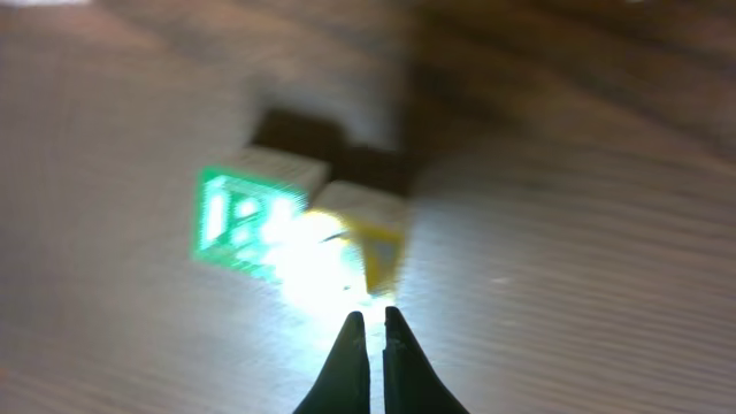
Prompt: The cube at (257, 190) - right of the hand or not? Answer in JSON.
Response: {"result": false}

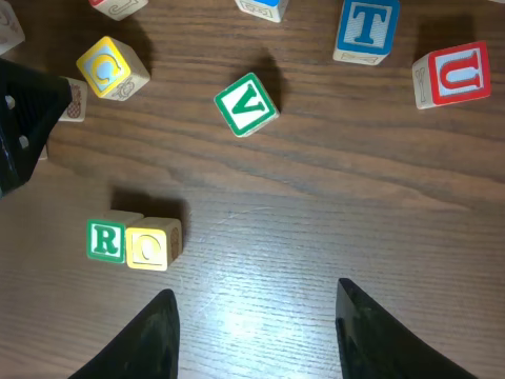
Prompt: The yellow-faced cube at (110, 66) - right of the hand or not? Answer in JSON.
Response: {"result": false}

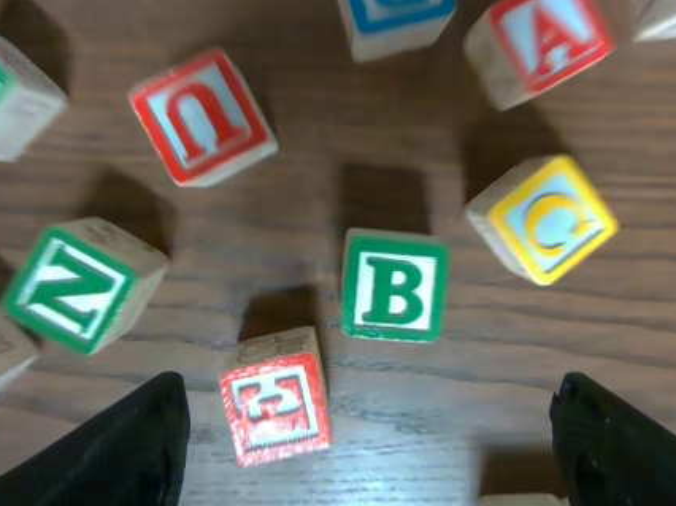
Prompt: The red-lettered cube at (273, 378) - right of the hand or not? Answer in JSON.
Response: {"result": false}

